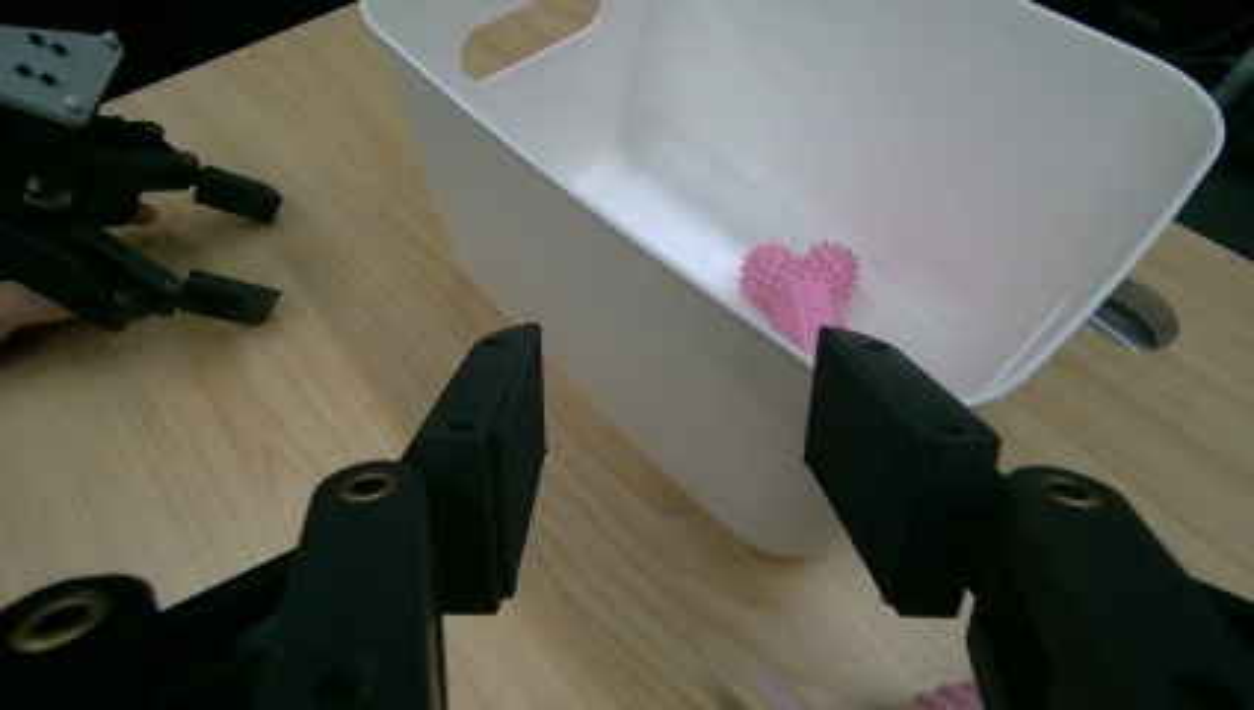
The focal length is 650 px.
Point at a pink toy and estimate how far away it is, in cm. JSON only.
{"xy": [800, 285], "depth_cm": 30.2}
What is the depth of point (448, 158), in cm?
23.7
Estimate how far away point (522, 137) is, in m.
0.337
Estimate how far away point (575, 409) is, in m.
0.306
